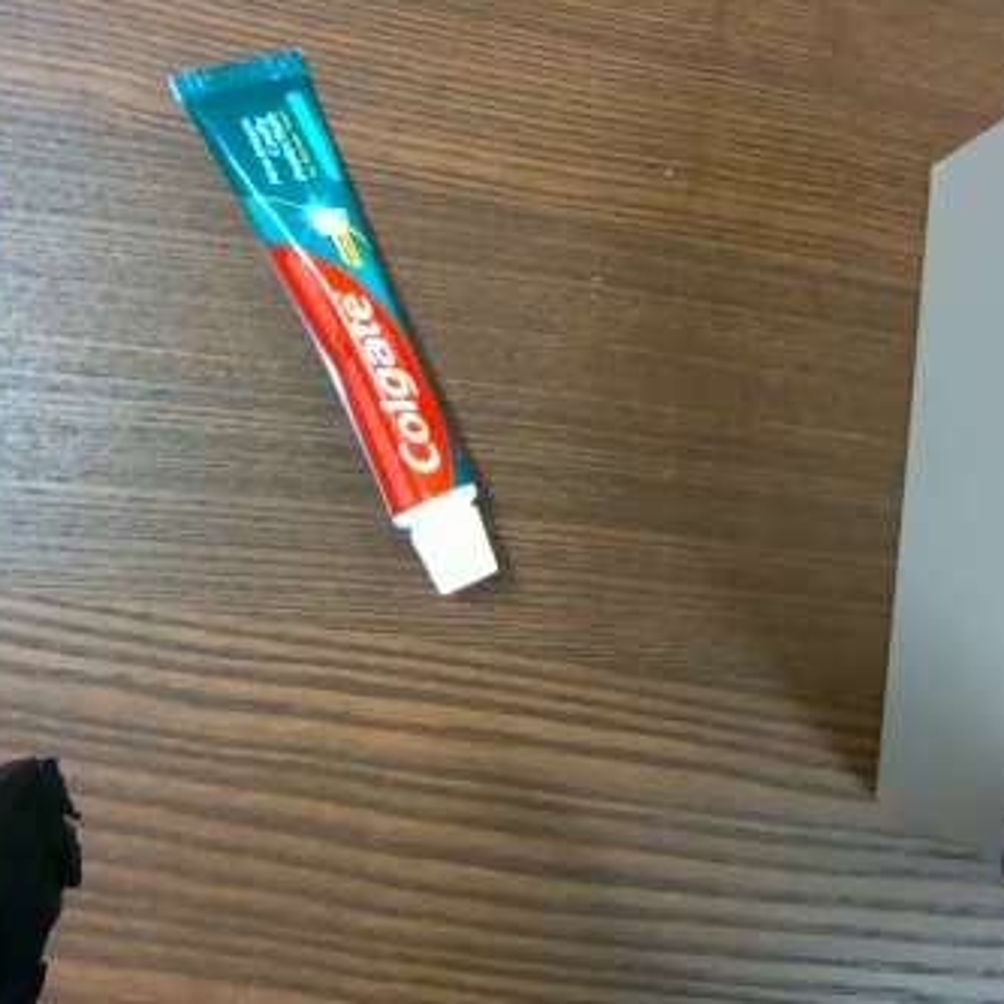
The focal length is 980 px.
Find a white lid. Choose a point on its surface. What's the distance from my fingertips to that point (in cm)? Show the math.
Where the fingertips would meet: at (535, 810), depth ≈ 9.5 cm
White lid: at (444, 523), depth ≈ 23.6 cm
Forward = object depth - fingertip depth = 23.6 - 9.5 = 14.1 cm
Right of the fingertips ≈ -2.3 cm
Down from the fingertips ≈ -1.9 cm
Total distance = √(forward² + right² + down²) = √(14.1² + (-2.3)² + (-1.9)²) = 14.4 cm
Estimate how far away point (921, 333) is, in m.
0.283
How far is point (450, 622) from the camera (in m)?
0.254
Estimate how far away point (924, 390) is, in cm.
27.7
